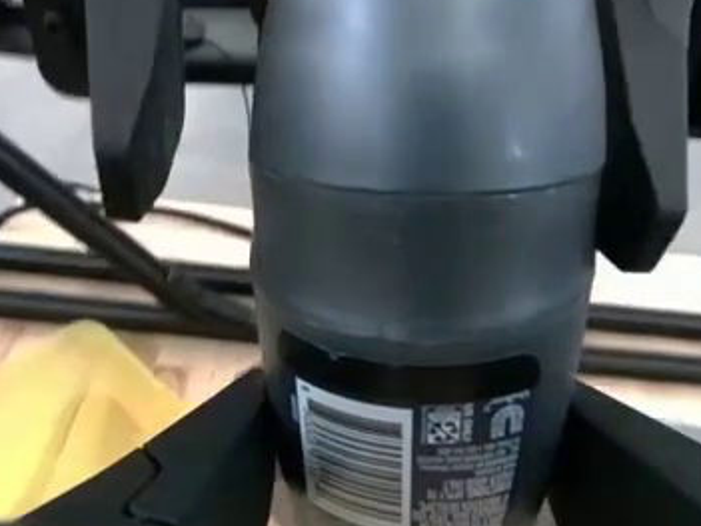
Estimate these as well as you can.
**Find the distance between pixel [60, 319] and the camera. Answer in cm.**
The camera is 53.7 cm from pixel [60, 319].

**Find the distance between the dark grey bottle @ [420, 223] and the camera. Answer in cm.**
The camera is 6.7 cm from the dark grey bottle @ [420, 223].

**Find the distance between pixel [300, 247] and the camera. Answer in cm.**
The camera is 7.3 cm from pixel [300, 247].

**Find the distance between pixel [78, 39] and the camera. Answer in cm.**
The camera is 12.6 cm from pixel [78, 39].

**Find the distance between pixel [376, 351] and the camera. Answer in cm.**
The camera is 7.2 cm from pixel [376, 351].

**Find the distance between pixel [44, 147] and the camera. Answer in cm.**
The camera is 219.8 cm from pixel [44, 147].

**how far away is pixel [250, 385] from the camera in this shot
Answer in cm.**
About 9.7 cm from the camera.

